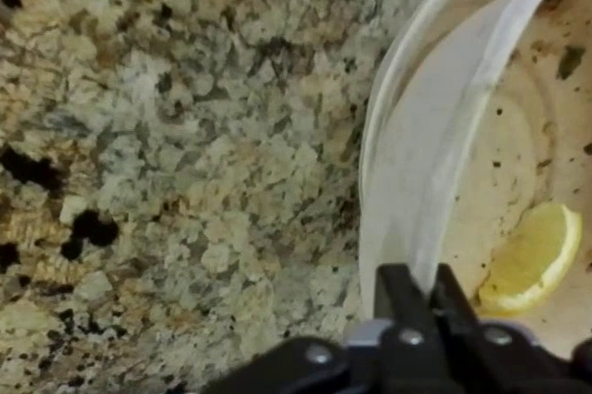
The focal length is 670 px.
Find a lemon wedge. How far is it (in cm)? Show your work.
Position in the image: (534, 257)
Edge pixels: (503, 243), (557, 285)
Size in the image = sqrt((557 - 503)**2 + (285 - 243)**2) = 68 px
Physical size ~ 2.8 cm
Depth = focal length * physical size / size in the image = 670 * 2.8 / 68 = 27.6 cm
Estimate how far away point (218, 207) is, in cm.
34.2
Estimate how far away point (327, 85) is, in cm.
34.2
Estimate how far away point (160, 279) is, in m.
0.345
